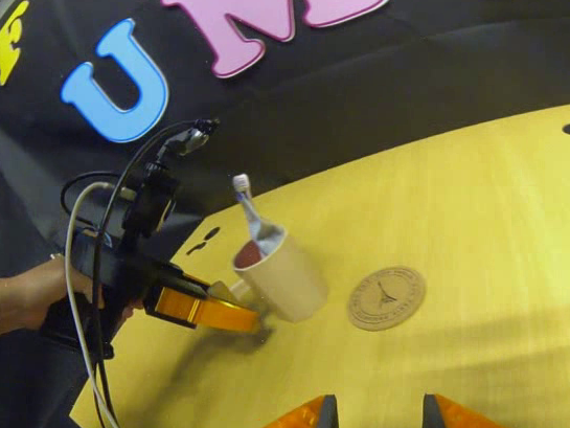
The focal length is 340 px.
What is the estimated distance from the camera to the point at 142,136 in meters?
0.77

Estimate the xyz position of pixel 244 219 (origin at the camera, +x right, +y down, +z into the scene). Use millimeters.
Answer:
(-101, 13, 830)

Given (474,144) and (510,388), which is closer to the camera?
(510,388)

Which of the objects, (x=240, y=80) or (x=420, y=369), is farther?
(x=240, y=80)

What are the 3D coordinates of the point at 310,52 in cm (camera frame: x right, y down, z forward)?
(2.9, -34.6, 57.3)

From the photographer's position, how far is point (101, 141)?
80.0cm

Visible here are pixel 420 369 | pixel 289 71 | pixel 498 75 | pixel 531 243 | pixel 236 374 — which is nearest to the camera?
pixel 420 369

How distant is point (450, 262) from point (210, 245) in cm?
62.8

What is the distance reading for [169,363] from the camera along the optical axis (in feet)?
1.55

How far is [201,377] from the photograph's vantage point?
39.3 centimetres

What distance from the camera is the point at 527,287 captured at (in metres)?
0.22

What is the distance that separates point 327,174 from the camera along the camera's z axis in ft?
2.52

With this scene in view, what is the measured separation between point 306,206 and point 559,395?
0.57m

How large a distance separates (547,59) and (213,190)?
846 millimetres

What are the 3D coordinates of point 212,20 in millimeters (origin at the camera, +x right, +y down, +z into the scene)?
(-168, -434, 558)

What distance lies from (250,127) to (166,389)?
23.55 inches

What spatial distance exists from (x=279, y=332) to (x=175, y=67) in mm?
635

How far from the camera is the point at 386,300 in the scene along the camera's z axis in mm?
317

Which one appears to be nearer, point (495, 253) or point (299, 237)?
point (495, 253)

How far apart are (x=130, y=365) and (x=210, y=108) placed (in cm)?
62.3

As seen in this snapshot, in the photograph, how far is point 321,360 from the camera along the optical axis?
299 millimetres

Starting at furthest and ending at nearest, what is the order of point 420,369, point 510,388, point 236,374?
1. point 236,374
2. point 420,369
3. point 510,388

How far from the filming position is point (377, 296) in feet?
1.09
